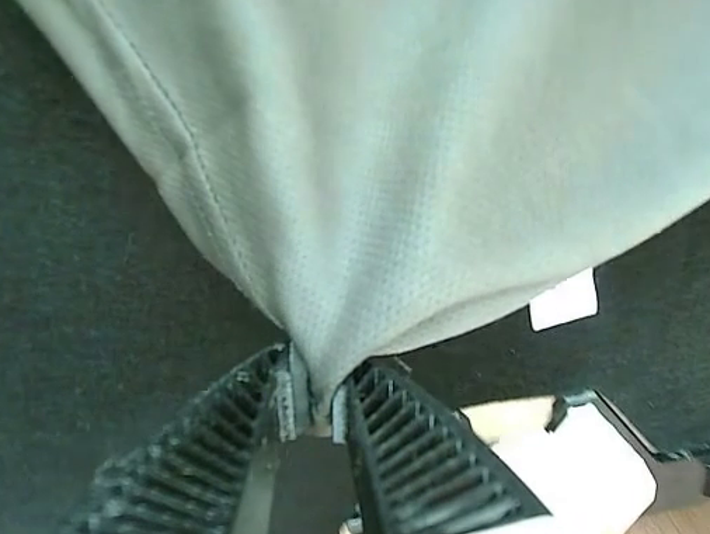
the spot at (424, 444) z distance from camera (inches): 4.0
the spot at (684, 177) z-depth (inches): 7.0
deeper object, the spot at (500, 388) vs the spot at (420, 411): spot at (500, 388)
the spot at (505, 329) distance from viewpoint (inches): 8.8
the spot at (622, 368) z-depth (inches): 9.1
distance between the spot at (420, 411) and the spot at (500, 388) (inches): 5.2
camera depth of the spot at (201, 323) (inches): 8.4
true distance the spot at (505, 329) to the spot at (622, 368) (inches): 1.9
